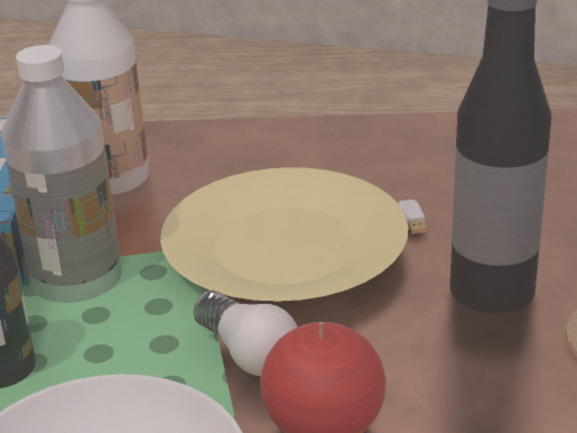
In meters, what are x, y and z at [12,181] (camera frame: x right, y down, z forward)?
(-0.189, -0.024, 0.792)

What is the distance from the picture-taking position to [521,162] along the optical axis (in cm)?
73.7

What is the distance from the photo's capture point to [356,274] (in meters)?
0.821

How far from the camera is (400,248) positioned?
0.839 metres

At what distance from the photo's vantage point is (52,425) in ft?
2.221

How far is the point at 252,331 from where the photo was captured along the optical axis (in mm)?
725

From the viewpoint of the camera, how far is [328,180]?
0.932 metres

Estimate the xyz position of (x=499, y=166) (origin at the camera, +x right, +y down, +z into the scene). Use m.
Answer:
(0.134, -0.032, 0.739)

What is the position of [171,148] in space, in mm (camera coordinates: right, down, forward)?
(-103, -60, 1022)

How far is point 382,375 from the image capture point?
0.678 meters

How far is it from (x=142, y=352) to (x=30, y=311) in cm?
10.0

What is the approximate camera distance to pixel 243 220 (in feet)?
2.977

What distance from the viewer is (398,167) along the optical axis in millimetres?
977
